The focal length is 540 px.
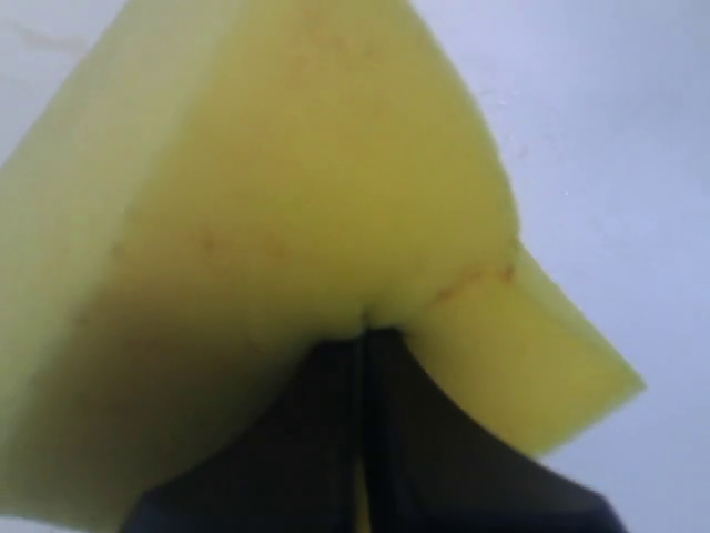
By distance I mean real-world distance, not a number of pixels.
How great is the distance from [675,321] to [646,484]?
6.8 cm

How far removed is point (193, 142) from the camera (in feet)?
0.37

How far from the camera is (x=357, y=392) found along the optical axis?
0.11 metres

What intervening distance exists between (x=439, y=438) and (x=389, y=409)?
0.01m

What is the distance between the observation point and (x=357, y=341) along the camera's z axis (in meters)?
0.11

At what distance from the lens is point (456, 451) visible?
68mm

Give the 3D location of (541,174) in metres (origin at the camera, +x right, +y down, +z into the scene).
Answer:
(0.049, -0.017, 0.143)

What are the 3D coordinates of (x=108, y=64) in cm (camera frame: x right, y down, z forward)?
(-5.0, -3.6, 11.2)

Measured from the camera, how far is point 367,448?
105 mm

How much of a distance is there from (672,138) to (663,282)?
4.4 cm

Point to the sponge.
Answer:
[279,199]

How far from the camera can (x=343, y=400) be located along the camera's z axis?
8.4 cm

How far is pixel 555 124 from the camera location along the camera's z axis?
0.457 ft

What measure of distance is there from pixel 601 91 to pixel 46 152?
0.13 meters

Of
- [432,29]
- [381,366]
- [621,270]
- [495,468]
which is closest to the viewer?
[495,468]

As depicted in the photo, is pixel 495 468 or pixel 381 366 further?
pixel 381 366

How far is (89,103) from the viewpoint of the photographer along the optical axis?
113 mm

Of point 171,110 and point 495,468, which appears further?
point 171,110
